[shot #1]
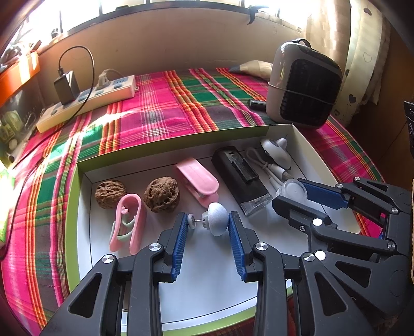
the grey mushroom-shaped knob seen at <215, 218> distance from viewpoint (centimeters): 10.9
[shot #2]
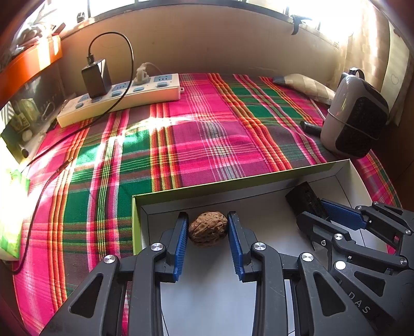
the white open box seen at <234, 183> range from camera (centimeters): 12.2
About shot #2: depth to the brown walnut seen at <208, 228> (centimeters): 10.1
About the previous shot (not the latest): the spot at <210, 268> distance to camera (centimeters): 10.8
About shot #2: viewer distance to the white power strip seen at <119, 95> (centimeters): 21.3
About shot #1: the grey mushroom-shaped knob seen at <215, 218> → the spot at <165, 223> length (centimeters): 4.6
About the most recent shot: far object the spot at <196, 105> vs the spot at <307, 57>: spot at <307, 57>
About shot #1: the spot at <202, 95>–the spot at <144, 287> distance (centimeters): 28.5
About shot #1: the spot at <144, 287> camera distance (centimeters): 5.0
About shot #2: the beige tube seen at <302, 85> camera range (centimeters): 29.9
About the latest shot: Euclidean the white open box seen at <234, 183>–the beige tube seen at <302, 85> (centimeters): 36.5
